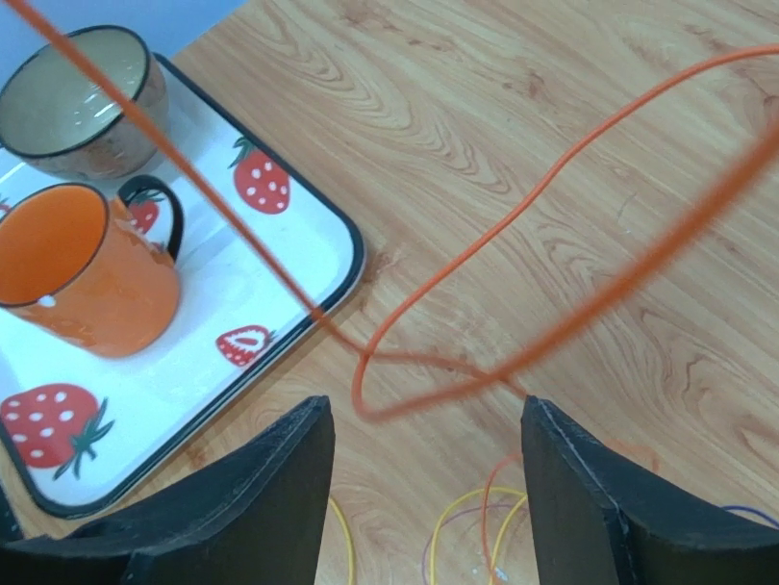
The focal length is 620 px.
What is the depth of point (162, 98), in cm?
47.3
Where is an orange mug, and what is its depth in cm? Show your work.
Pixel: (56, 251)
Opposite edges: (75, 345), (82, 184)
Apparent size = √((82 − 75)² + (345 − 184)²) = 161 px
Actual size ≈ 10.1 cm
Depth = focal length × actual size / apparent size = 620 × 10.1 / 161 = 38.9 cm
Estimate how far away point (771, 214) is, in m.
0.376
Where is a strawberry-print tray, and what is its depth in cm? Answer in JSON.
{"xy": [94, 415], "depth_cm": 41.2}
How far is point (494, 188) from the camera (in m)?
0.427
